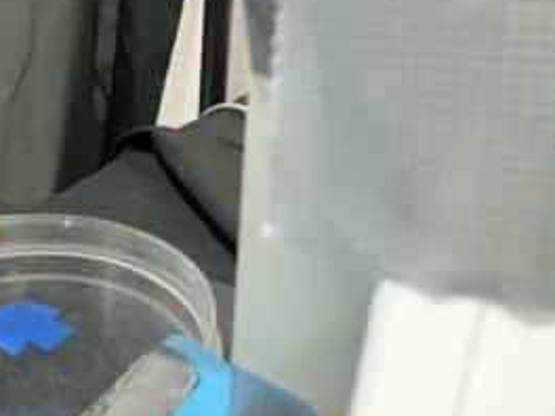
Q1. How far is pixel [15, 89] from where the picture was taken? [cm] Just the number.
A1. 102

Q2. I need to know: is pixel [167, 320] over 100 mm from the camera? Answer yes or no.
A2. yes

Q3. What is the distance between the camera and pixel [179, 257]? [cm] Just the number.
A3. 25

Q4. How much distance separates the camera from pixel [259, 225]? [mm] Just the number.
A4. 113

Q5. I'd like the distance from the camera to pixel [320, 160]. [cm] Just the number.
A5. 8

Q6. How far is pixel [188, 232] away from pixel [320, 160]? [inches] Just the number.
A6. 26

